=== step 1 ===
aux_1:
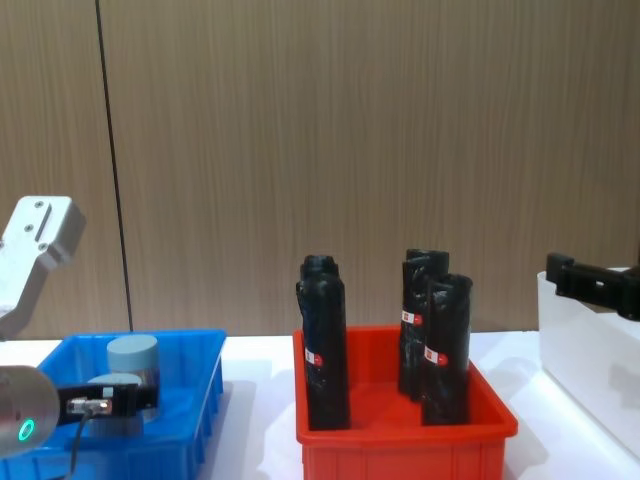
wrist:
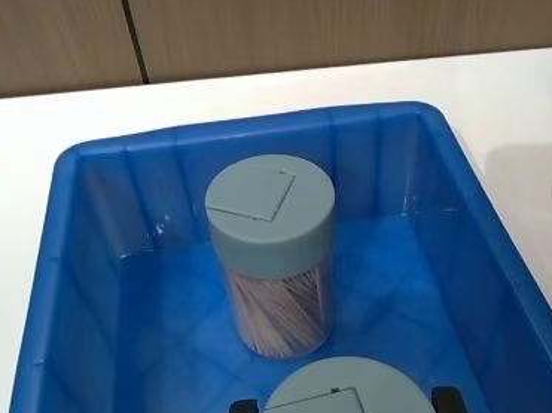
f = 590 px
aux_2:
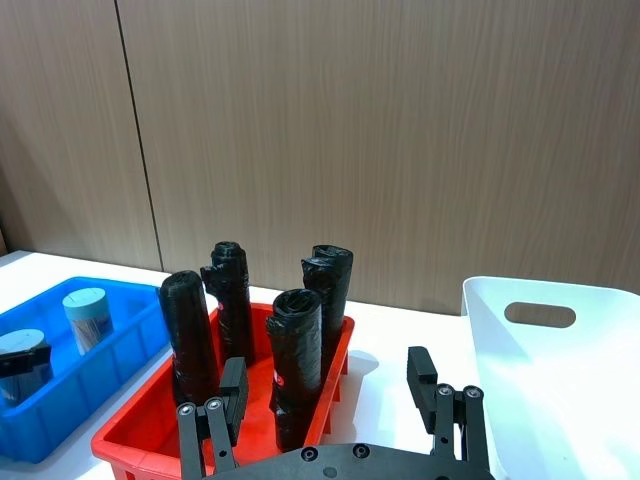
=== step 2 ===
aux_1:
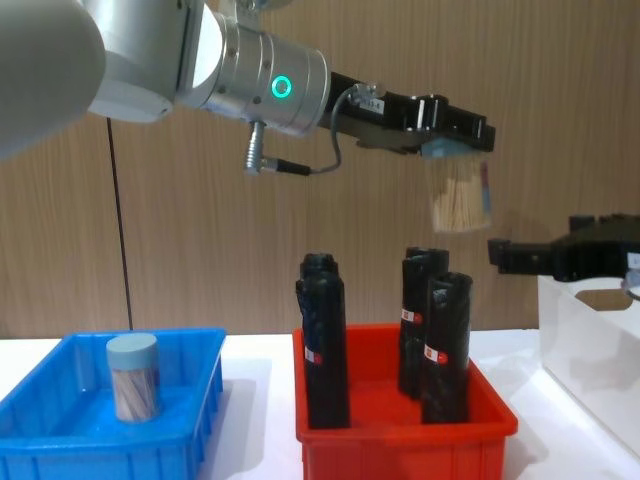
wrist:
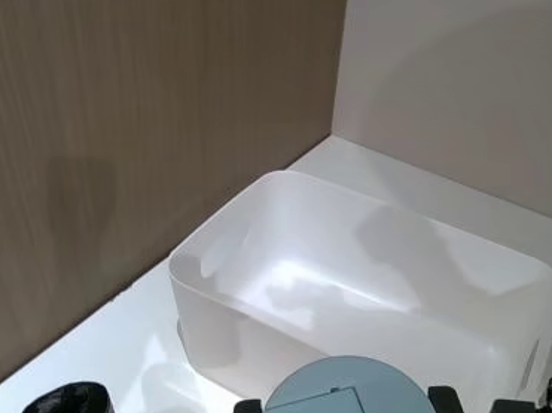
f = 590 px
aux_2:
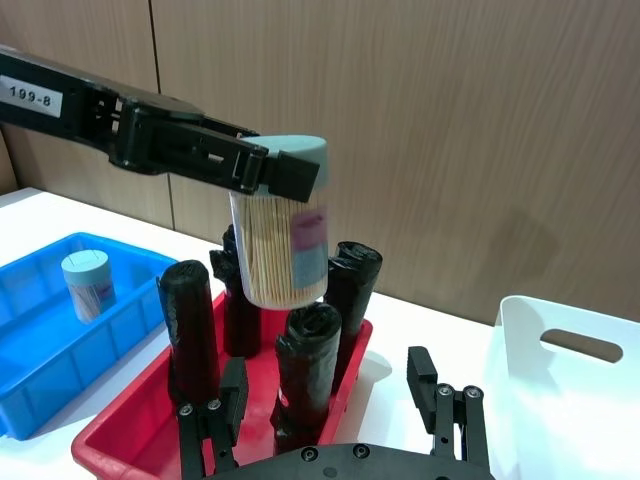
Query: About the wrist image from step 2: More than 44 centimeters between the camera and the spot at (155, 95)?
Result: Yep
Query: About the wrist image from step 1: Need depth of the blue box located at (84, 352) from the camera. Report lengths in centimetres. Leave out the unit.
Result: 22.2
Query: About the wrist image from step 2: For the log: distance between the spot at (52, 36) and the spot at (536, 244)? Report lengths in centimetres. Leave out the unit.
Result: 57.7
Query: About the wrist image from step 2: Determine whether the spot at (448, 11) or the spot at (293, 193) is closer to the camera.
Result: spot at (293, 193)
